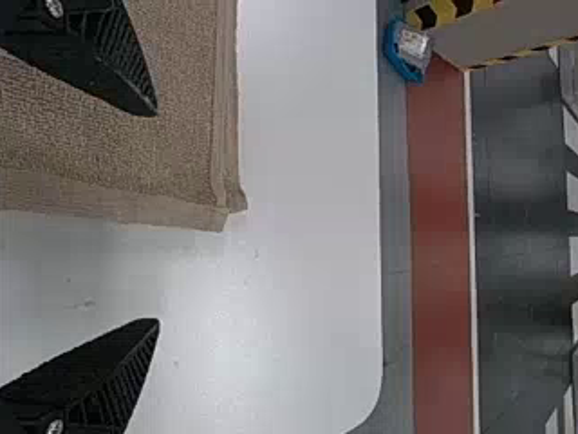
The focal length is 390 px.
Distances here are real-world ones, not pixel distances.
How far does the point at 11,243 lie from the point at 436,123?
8.025 feet

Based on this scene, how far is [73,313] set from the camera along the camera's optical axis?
0.656 feet

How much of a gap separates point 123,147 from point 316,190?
163mm

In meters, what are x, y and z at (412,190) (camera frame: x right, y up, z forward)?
(0.671, 0.142, 2.081)

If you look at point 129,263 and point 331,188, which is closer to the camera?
point 129,263

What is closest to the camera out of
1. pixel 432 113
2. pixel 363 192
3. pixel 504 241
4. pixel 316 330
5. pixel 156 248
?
pixel 156 248

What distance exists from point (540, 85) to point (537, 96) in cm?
29.6

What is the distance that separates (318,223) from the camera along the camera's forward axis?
32.7cm

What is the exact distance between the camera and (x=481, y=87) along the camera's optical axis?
9.648 ft

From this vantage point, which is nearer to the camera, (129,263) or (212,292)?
(129,263)

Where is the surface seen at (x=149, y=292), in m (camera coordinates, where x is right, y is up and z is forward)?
(-0.078, -0.042, 0.226)

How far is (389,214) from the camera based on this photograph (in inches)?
74.61

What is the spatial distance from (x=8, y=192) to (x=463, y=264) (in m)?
2.71

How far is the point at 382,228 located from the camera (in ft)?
6.05

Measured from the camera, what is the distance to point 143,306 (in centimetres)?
22.4

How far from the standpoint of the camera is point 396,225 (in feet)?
6.36

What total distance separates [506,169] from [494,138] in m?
0.39

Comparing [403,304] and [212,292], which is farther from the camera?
[403,304]

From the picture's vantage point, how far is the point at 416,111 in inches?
84.28

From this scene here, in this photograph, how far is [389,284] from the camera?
1.87m

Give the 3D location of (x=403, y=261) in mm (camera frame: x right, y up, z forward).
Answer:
(589, -226, 1975)

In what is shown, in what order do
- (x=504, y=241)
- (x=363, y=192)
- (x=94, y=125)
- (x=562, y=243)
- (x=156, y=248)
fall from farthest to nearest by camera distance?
(x=562, y=243), (x=504, y=241), (x=363, y=192), (x=156, y=248), (x=94, y=125)

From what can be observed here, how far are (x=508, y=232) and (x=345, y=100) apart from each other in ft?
11.41
